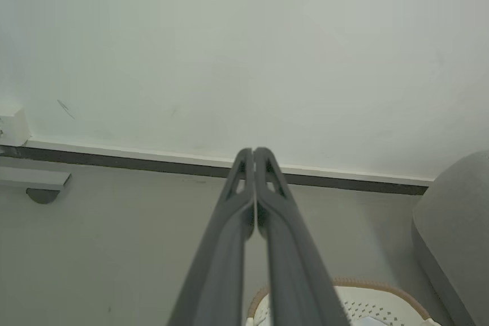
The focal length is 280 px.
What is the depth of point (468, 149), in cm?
81.9
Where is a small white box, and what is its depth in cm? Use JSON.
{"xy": [2, 117], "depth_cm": 62.4}
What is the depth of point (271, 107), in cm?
70.5
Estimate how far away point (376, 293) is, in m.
0.454
